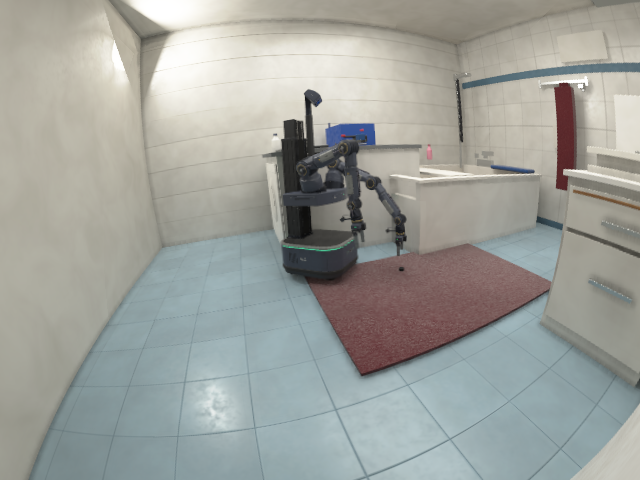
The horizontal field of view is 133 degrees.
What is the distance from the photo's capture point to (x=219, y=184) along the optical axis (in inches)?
116.47

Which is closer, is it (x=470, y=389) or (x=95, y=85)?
(x=470, y=389)

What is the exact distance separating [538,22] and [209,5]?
12.191 feet

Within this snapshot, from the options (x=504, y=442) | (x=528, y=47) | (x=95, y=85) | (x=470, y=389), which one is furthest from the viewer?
(x=528, y=47)

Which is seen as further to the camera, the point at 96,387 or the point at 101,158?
the point at 101,158

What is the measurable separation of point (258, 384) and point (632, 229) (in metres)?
1.660

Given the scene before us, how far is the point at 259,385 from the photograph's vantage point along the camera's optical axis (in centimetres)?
101.0

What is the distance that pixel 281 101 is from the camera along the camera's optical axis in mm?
2875

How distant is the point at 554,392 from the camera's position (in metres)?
0.691

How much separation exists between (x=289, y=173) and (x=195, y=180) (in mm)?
1562

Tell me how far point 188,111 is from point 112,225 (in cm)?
159.2

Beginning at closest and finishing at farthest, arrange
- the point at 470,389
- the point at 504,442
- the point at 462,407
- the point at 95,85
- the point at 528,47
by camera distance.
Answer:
the point at 504,442
the point at 462,407
the point at 470,389
the point at 95,85
the point at 528,47

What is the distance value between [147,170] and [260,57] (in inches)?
72.29

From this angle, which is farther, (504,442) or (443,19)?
(443,19)

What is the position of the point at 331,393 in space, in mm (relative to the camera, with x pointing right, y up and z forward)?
(45, -594, 953)

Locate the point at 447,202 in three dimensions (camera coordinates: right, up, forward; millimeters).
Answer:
(1033, 304, 2057)

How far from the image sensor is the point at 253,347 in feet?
4.110

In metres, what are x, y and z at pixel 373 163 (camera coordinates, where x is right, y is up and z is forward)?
(0.455, 0.651, 2.256)

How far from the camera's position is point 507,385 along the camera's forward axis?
2.670ft

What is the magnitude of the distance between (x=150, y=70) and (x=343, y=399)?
354.4 centimetres

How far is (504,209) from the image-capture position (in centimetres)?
229.4

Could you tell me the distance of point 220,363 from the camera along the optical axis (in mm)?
1139

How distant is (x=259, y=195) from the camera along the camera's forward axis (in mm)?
3126
